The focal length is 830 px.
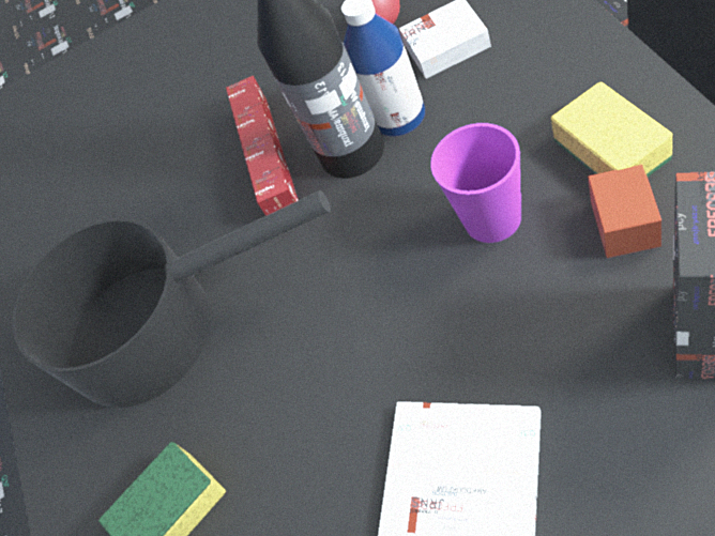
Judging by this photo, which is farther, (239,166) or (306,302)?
(239,166)

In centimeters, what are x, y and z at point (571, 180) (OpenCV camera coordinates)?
(21.6, -8.9, 83.0)

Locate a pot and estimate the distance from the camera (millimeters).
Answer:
(118,299), 922 millimeters

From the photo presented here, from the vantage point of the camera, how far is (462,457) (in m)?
0.703

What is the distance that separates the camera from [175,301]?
80.2 cm

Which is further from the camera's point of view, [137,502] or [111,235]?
[111,235]

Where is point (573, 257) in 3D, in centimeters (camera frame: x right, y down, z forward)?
(20.5, -1.0, 78.4)

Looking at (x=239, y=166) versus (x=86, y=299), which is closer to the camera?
(x=86, y=299)

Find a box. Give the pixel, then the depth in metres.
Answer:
(445, 37), 0.950 metres

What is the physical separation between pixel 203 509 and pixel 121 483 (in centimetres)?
10.3

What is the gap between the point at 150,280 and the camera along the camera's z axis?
922 mm

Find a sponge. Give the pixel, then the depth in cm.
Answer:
(161, 507), 73.7 cm

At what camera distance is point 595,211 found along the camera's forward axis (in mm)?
778

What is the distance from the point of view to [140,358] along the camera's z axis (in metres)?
0.789

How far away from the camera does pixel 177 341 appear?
81.6cm

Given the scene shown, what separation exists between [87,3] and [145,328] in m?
1.989

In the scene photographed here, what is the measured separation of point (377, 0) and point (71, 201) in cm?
44.9

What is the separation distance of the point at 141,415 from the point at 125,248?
182 mm

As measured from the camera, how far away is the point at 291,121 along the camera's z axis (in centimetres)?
99.3

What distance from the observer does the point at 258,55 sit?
1.076 m
